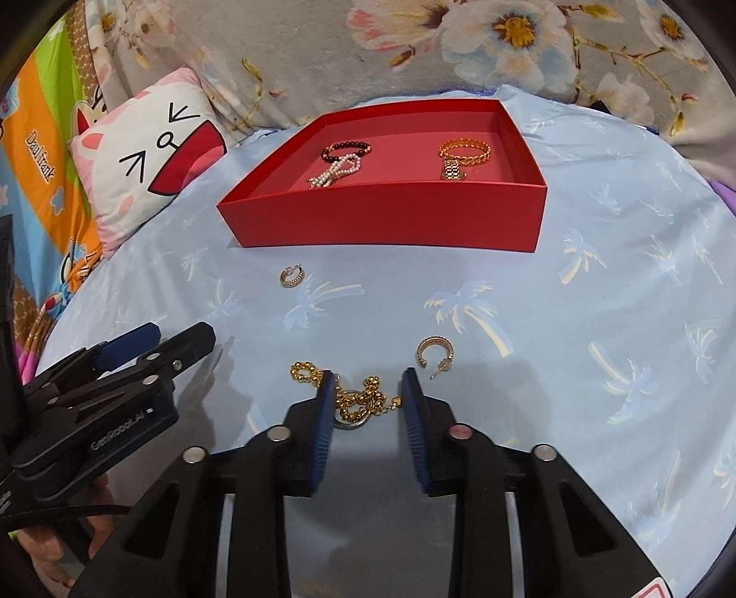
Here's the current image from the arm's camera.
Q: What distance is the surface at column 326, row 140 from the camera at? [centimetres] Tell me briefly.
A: Roughly 34.5 centimeters.
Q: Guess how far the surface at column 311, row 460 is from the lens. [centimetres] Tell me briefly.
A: 7.1 centimeters.
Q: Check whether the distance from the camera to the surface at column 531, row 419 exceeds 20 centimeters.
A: no
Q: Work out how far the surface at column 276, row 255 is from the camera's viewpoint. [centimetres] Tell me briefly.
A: About 21.5 centimeters.
